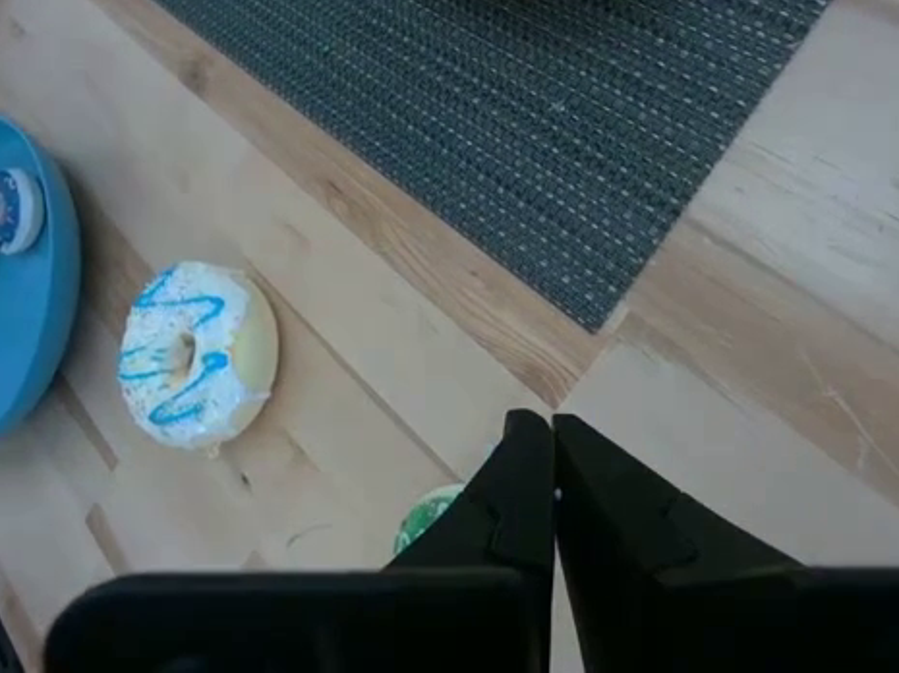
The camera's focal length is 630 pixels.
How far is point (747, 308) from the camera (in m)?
0.192
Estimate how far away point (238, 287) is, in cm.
26.5
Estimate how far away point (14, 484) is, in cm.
37.0
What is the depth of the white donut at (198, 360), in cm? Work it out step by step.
Real size ≈ 7.8 cm
Edge pixels: (181, 448), (216, 267)
Size in the image = √((216 − 181)² + (448 − 267)²) = 184 px
Distance = focal length × real size / size in the image = 630 × 7.8 / 184 = 26.7 cm
